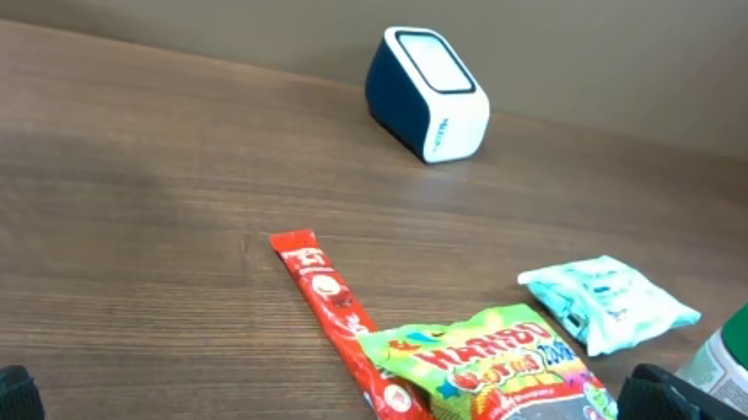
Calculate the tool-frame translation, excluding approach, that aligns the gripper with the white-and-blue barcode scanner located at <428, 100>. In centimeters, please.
right 8.2 cm, down 8.1 cm
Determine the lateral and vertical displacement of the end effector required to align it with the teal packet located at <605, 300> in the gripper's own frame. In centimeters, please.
right 18.6 cm, down 16.9 cm
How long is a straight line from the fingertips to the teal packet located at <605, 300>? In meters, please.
0.357 m
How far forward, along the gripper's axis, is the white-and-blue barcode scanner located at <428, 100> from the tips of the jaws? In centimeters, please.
43.3 cm
